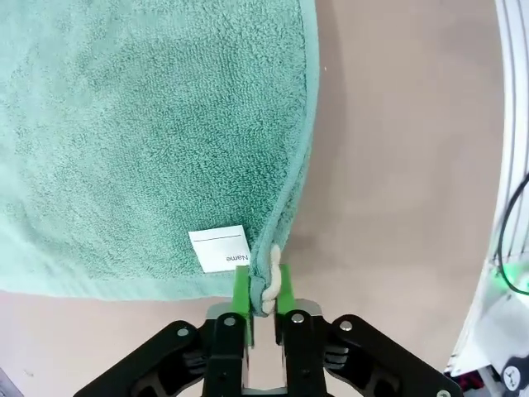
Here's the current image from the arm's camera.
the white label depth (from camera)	15.5 centimeters
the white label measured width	2.9 centimeters
